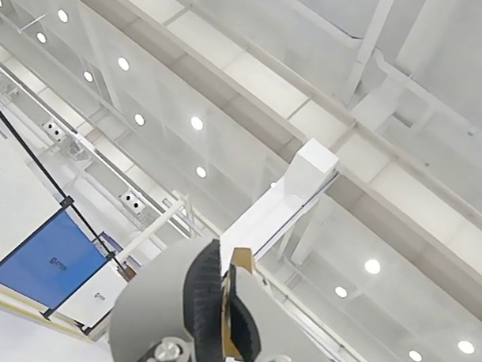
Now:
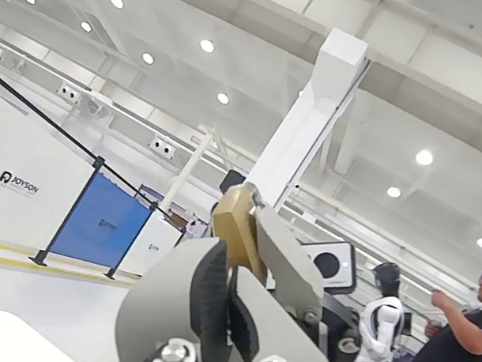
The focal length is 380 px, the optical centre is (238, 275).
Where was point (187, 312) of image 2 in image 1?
moved
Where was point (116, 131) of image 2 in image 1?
[91, 176]
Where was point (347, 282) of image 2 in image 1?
out of view
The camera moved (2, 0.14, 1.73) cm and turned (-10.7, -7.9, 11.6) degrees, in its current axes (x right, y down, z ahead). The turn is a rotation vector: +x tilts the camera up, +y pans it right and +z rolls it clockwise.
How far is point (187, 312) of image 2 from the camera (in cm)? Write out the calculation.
Match in image 1: it moved, so can't triangulate
Depth ≈ 11.4 cm
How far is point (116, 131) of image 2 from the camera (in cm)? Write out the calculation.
Match in image 1: (91, 176)
Lens distortion: small
With the camera's turn undone = (91, 176) rotated by (10.7, 7.9, -11.6) degrees = (117, 130)
Parallax in x = 117 − 116 = 1 px, too small to triangulate
Depth ≈ 731.9 cm
